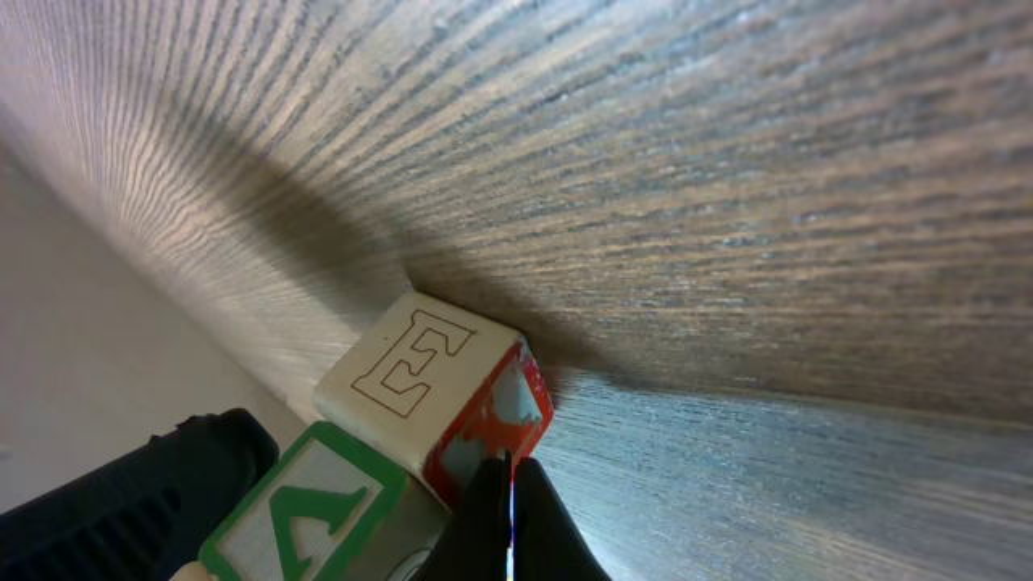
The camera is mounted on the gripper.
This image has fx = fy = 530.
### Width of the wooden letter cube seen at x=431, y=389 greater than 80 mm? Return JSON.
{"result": false}

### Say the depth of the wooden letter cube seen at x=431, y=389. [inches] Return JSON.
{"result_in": 3.5}

